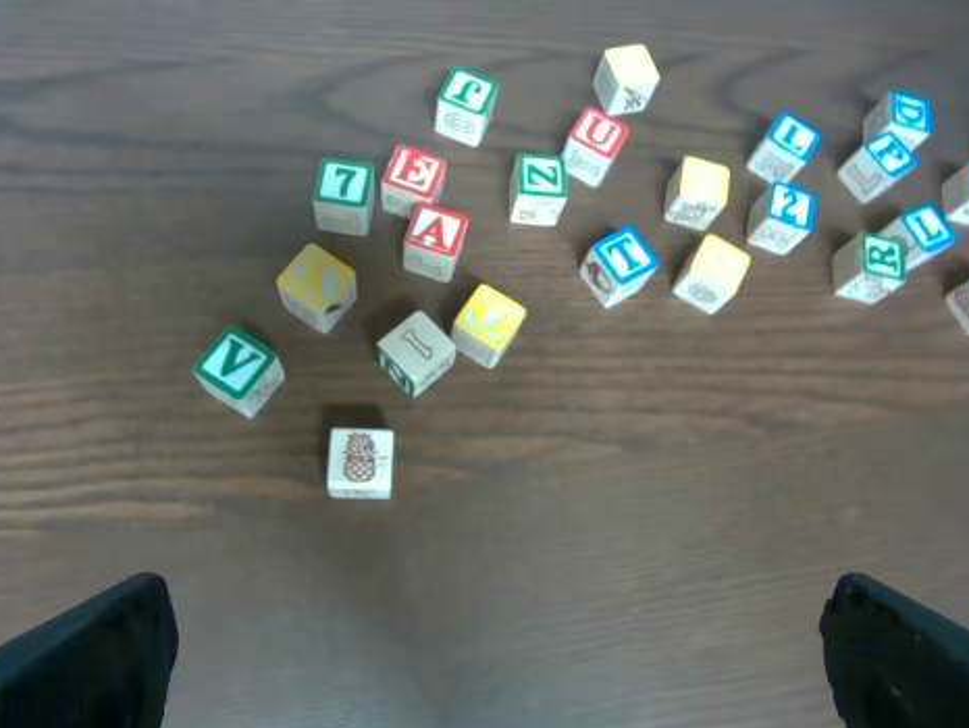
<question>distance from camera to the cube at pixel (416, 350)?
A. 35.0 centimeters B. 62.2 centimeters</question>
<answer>A.</answer>
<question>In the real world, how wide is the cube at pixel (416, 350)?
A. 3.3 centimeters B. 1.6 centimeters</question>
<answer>A.</answer>
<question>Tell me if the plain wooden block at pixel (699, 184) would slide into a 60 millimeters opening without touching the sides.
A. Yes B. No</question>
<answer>A.</answer>
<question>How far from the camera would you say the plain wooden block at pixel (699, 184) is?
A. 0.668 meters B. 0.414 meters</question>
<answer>B.</answer>
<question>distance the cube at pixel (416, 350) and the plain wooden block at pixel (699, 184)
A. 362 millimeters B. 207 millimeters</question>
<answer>B.</answer>
